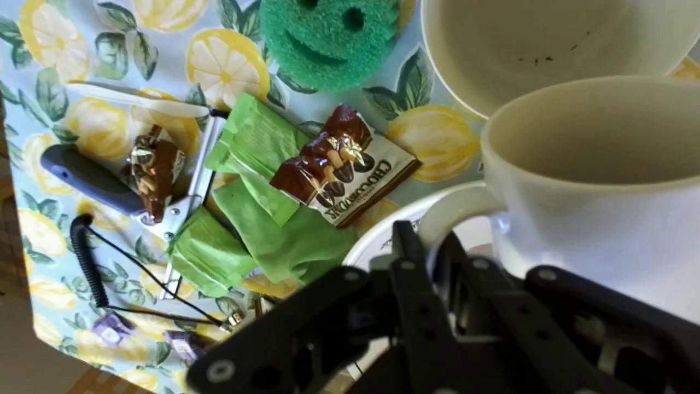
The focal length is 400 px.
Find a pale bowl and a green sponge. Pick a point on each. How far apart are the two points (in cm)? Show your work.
Pale bowl: pixel (464, 61), depth ≈ 26.6 cm
Green sponge: pixel (328, 50), depth ≈ 29.2 cm
Offset across the image ≈ 9.3 cm
Depth offset = 29.2 - 26.6 = 2.6 cm
Straight-line distance = sqrt(offset across the image^2 + depth offset^2) = sqrt(9.3^2 + 2.6^2) = 9.7 cm
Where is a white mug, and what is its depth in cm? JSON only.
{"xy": [591, 241], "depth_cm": 12.6}
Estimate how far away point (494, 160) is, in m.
0.139
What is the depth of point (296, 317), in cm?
9.9
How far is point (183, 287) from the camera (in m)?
0.512
